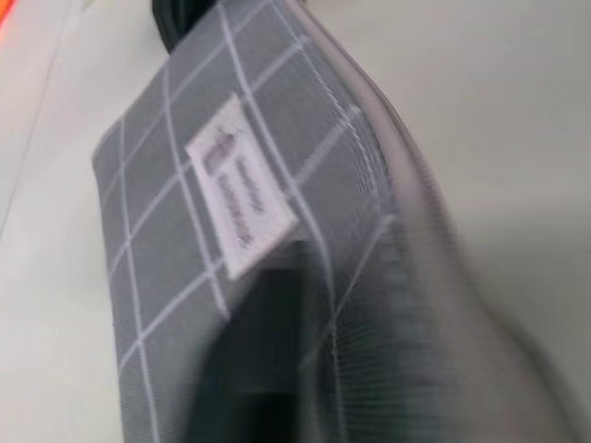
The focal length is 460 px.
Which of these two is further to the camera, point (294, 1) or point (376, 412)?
point (294, 1)

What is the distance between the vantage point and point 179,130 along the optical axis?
0.523 ft

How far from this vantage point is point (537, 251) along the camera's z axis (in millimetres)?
90

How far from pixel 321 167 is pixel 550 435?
0.069 metres

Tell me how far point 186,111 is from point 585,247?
0.413 ft

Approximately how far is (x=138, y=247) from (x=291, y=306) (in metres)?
0.091

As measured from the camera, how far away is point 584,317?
82 mm

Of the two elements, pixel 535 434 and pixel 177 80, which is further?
pixel 177 80

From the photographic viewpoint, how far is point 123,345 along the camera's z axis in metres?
0.144

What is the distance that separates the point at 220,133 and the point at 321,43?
0.040m

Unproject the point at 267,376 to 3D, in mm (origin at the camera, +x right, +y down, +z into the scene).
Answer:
(-4, 23, 68)

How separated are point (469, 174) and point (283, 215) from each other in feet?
0.142

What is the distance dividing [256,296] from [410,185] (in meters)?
0.039

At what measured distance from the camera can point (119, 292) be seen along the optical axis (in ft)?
0.506

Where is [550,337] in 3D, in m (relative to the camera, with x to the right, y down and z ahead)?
(0.047, 0.021, 0.084)

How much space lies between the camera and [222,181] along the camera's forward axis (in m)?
0.133

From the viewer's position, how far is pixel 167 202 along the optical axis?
15.0 cm

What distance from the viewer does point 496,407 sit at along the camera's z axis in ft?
0.257

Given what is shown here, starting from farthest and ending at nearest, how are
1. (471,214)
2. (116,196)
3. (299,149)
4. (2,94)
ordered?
(2,94), (116,196), (299,149), (471,214)

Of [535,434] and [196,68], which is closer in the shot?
[535,434]

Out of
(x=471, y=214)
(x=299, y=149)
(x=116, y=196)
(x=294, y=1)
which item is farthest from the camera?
(x=116, y=196)

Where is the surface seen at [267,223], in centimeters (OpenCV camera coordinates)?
(-0.7, 0.1, 11.4)

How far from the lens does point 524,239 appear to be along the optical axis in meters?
0.092
